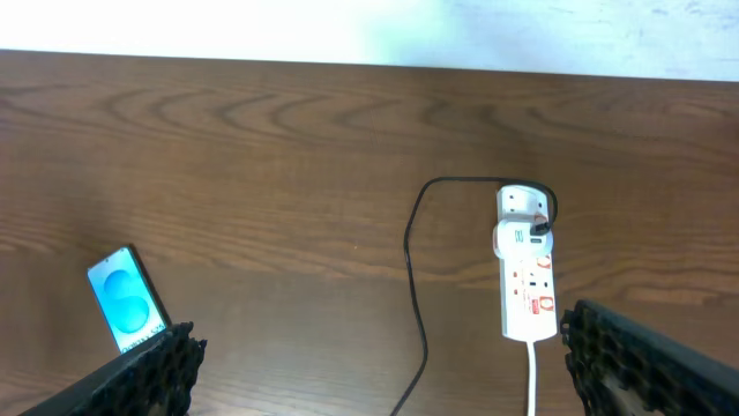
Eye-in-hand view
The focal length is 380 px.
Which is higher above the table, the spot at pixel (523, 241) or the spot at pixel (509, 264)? the spot at pixel (523, 241)
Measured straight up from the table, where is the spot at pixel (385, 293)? 0.0 inches
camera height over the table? 20.8 inches
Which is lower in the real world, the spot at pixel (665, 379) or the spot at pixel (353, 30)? the spot at pixel (353, 30)
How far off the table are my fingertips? 16.8 inches
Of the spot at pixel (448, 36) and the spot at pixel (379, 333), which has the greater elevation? the spot at pixel (448, 36)
